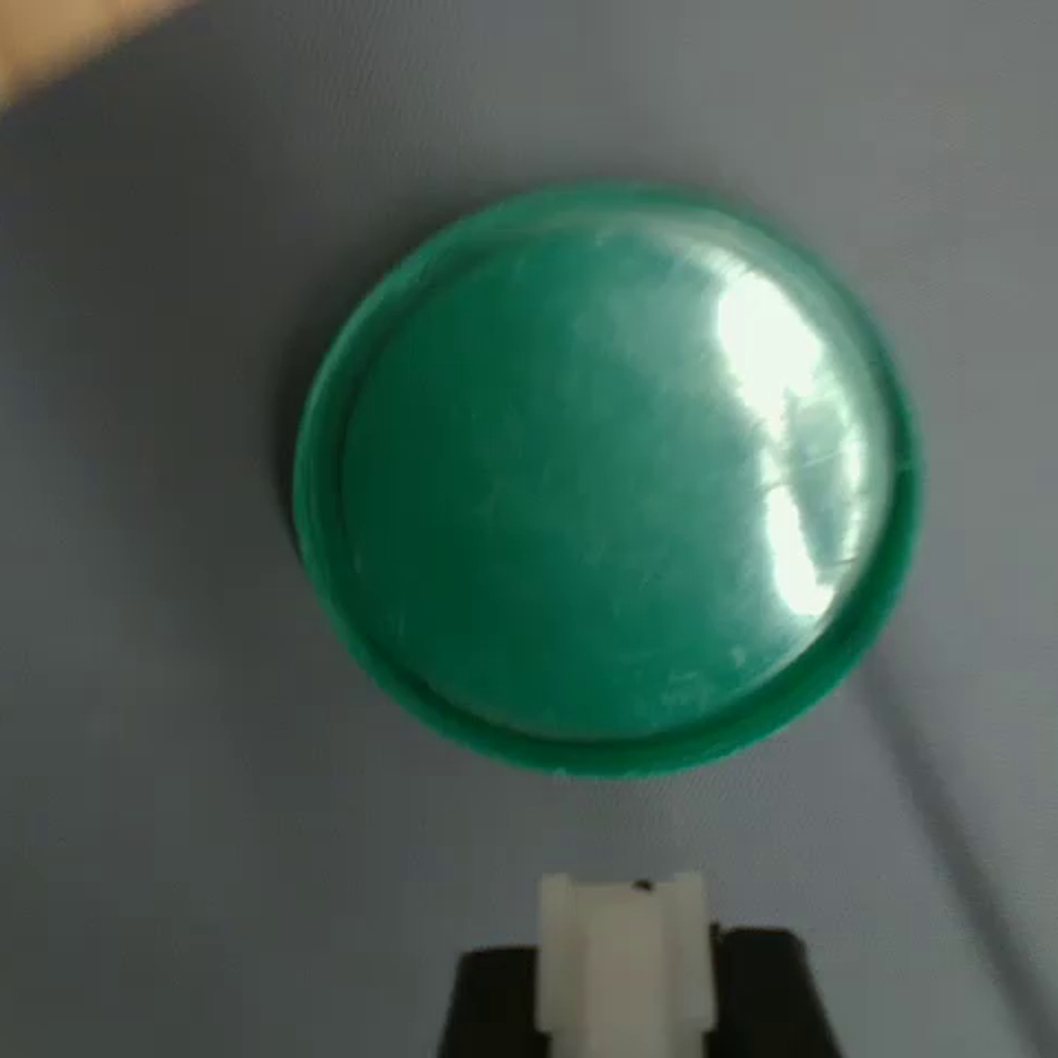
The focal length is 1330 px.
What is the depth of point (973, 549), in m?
0.199
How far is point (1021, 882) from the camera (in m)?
0.216
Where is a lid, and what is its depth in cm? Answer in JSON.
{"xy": [602, 474], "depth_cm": 19.1}
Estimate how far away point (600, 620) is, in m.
0.198
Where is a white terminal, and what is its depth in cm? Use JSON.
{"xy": [627, 948], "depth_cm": 10.6}
